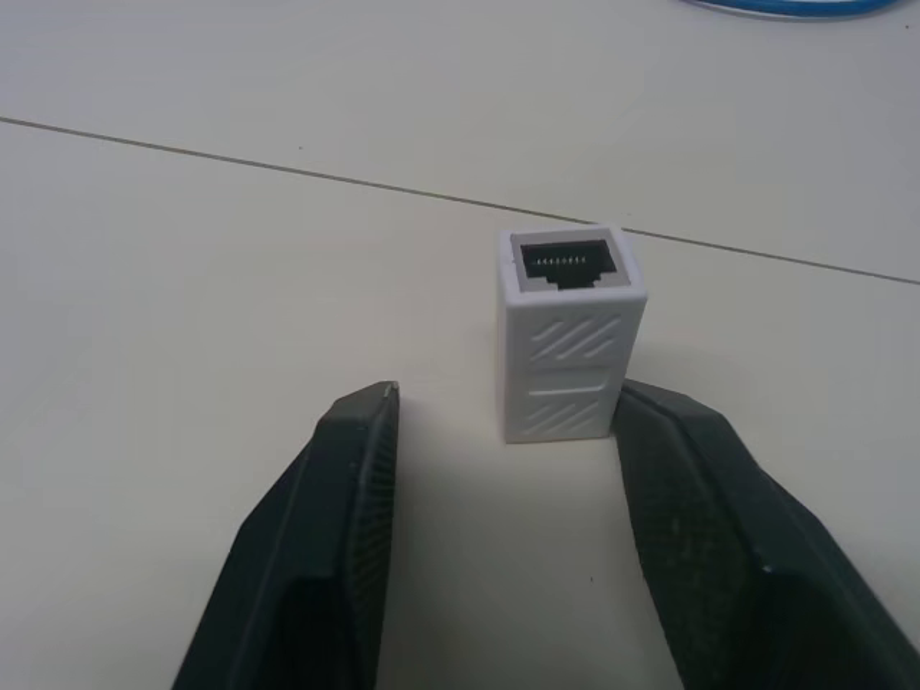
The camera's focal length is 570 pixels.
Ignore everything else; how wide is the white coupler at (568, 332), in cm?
2.1 centimeters.
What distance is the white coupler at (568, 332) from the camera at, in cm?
8.3 centimeters.
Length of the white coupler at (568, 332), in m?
0.036 meters.
